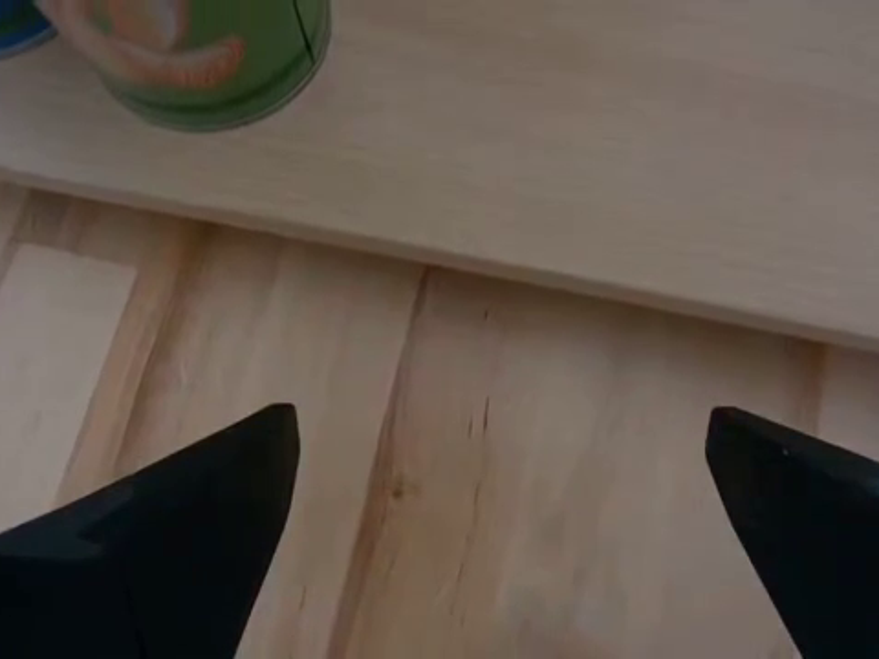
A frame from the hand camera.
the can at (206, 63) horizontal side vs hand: left
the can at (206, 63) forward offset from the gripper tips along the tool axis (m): 0.06
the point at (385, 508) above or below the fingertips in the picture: below
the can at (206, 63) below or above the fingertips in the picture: above
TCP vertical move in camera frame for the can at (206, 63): up
